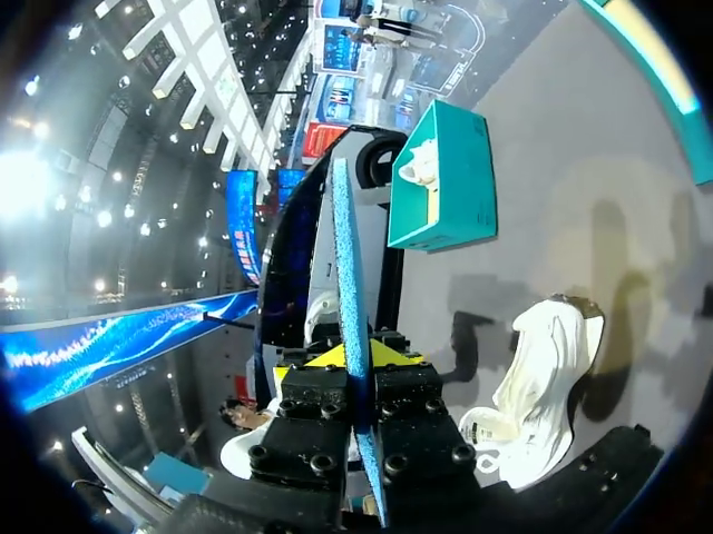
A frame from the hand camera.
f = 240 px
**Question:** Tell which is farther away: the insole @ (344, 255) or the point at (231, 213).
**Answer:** point at (231, 213)

